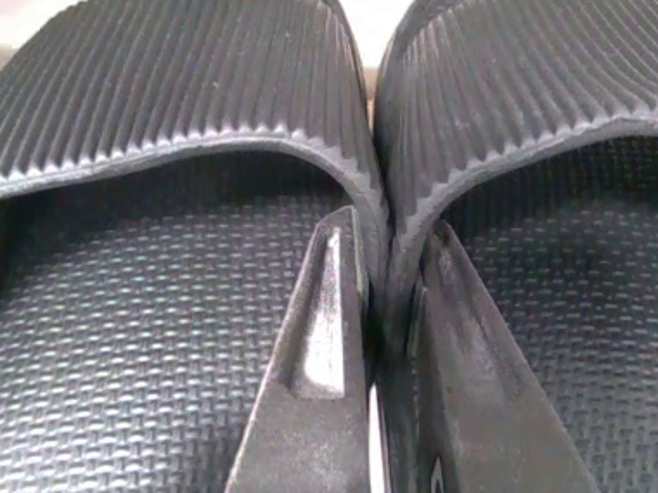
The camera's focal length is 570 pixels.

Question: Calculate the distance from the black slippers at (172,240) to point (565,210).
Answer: about 6.1 inches

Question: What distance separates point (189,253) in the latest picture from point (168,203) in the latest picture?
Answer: about 0.9 inches

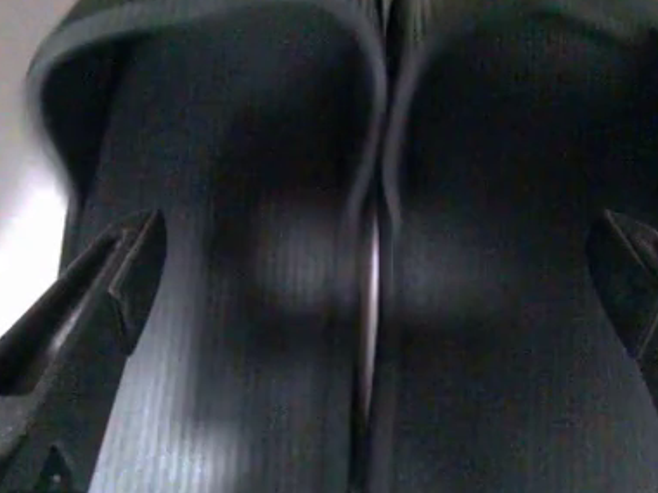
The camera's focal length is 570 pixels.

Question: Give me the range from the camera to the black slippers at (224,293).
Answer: about 6.2 inches

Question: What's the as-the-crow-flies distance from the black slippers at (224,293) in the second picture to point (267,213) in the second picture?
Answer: about 1.1 inches

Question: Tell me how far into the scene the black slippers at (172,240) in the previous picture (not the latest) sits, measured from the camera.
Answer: about 8.7 inches

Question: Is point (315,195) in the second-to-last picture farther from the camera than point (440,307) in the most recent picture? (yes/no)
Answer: yes

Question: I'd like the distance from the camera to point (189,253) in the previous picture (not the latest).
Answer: about 8.7 inches

